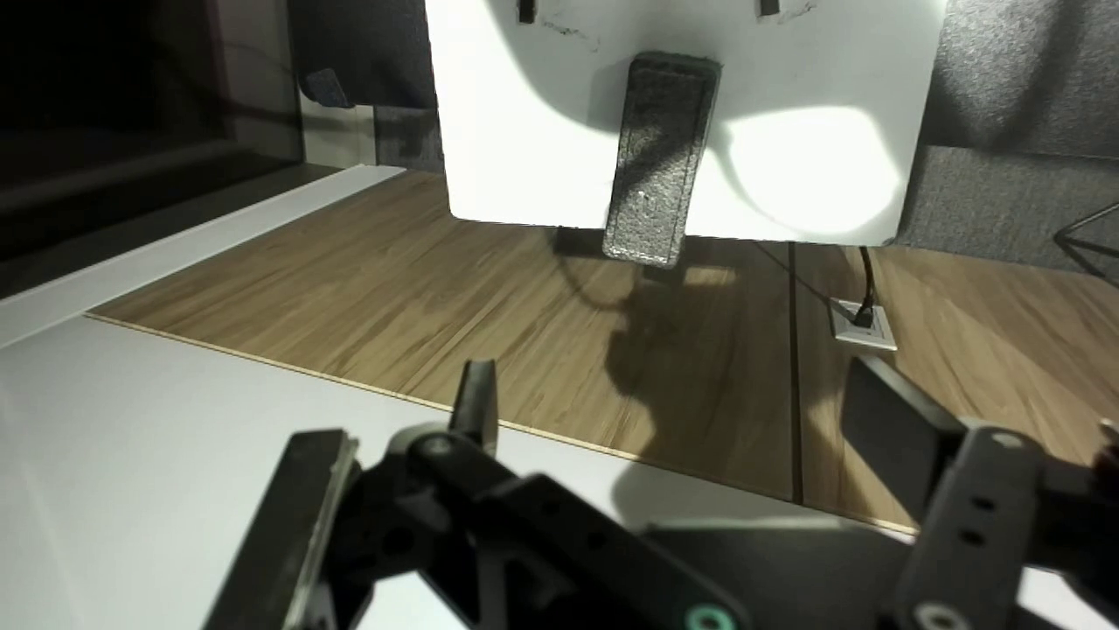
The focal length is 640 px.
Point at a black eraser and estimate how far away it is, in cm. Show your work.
Pixel: (660, 157)
Edge pixels: (636, 263), (678, 53)
Apparent size = sqrt((678 - 636)^2 + (263 - 53)^2) = 214 px
Physical size ≈ 12.8 cm
Depth = focal length * physical size / apparent size = 640 * 12.8 / 214 = 38.3 cm
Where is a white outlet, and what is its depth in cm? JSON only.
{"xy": [878, 336], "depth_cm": 92.4}
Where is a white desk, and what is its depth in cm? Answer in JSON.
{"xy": [152, 467], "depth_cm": 60.3}
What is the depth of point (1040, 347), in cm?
92.8
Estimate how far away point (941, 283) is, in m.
1.12
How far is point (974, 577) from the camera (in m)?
0.08
